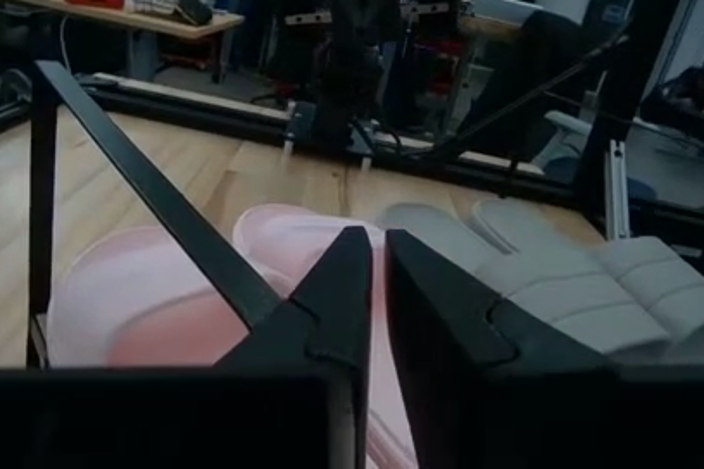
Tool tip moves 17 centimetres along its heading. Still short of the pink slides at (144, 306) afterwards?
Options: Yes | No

No

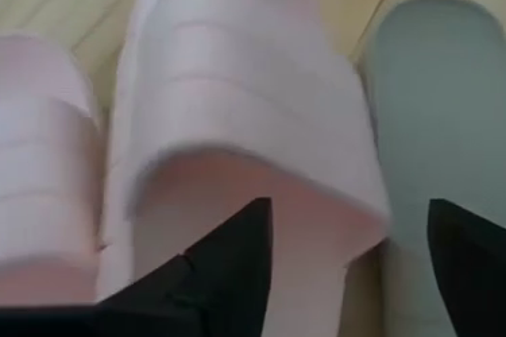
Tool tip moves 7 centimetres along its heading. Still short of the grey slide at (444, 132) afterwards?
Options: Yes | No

Yes

